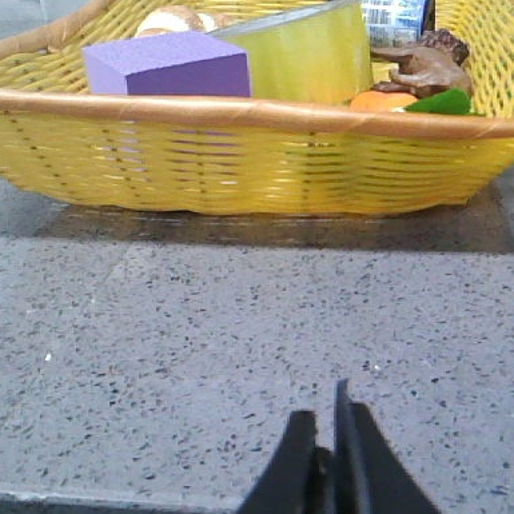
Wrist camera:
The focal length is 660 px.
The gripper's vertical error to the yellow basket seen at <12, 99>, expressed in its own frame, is 1.8 inches up.
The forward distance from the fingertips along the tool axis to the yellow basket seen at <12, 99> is 6.8 inches.
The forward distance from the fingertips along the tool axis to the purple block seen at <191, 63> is 8.4 inches.
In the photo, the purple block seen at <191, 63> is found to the left of the gripper.
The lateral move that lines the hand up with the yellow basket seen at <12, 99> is 5.0 inches left.
